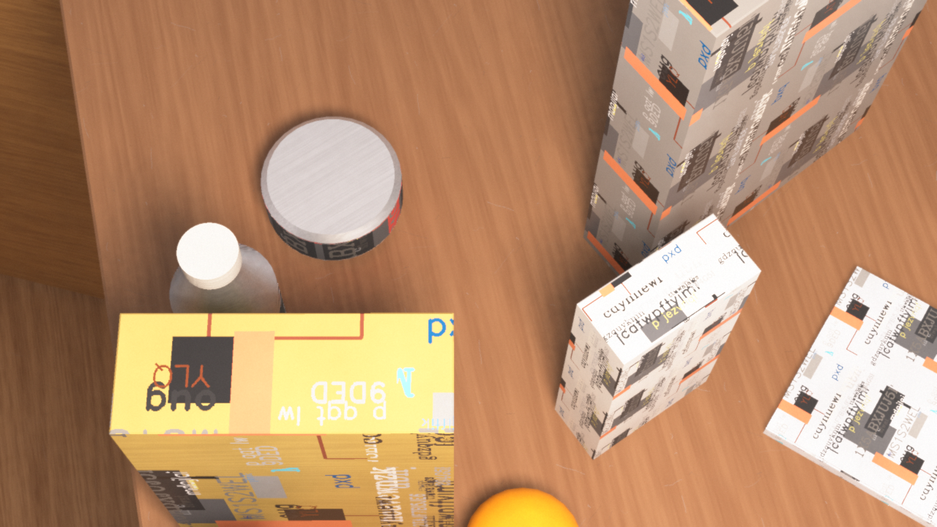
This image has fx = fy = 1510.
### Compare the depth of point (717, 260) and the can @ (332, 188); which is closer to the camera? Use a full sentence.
Between point (717, 260) and the can @ (332, 188), the one closer to the camera is point (717, 260).

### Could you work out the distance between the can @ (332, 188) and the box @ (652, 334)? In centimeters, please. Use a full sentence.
The distance of the can @ (332, 188) from the box @ (652, 334) is about 26.2 cm.

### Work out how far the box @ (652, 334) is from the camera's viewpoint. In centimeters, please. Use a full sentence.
Relative to the camera, the box @ (652, 334) sits at a depth of 71.9 cm.

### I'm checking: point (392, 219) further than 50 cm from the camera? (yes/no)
Yes

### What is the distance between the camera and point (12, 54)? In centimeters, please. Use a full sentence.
Point (12, 54) appears at a camera distance of 132.4 cm.

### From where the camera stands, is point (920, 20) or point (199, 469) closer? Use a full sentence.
Measured from the camera, the closer of point (920, 20) and point (199, 469) is point (199, 469).

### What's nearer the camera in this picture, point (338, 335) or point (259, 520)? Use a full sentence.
Of the two, point (338, 335) and point (259, 520), the one nearest the camera is point (338, 335).

